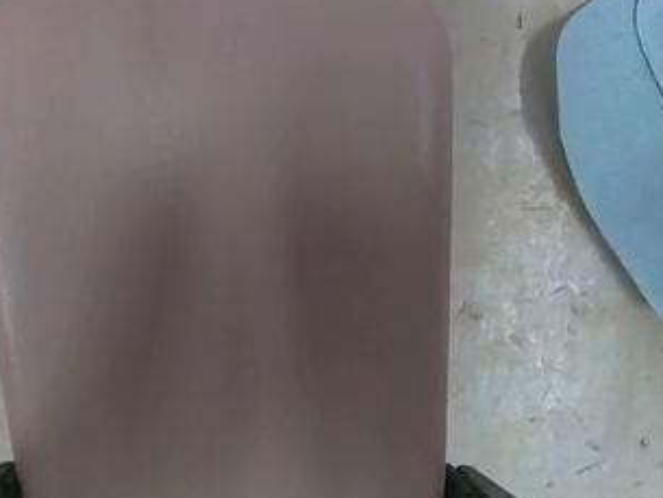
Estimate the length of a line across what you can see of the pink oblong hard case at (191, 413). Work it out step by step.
Real size ≈ 6.7 cm
Opposite edges: (9, 413), (444, 413)
Apparent size = 444 − 9 = 435 px
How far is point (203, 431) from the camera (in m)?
0.13
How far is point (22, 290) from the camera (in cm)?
12.3
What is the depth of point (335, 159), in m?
0.12
